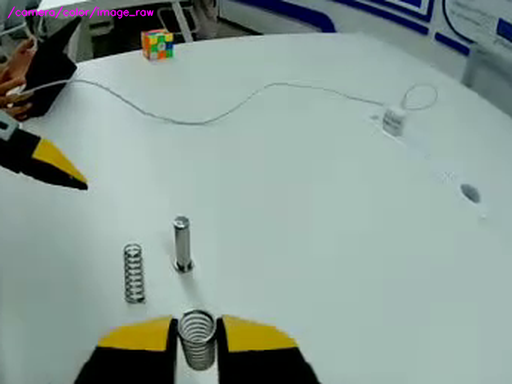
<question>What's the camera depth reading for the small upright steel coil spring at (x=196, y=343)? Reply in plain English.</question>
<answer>The depth of the small upright steel coil spring at (x=196, y=343) is 4.5 inches.</answer>
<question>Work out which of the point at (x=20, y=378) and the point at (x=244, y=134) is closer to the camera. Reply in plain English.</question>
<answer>Between the point at (x=20, y=378) and the point at (x=244, y=134), the one that comes first in depth is the point at (x=20, y=378).</answer>
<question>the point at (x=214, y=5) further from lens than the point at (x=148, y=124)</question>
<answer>yes</answer>
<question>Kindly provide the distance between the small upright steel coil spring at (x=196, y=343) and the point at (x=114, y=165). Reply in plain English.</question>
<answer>From the small upright steel coil spring at (x=196, y=343) to the point at (x=114, y=165) it is 11.1 inches.</answer>
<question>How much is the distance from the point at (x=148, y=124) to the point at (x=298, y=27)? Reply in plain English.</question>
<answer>Straight-line distance, the point at (x=148, y=124) to the point at (x=298, y=27): 114.7 inches.</answer>
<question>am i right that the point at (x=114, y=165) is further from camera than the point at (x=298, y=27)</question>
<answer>no</answer>
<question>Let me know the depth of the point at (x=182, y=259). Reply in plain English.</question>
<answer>From the viewpoint of this photo, the point at (x=182, y=259) is 9.5 inches away.</answer>
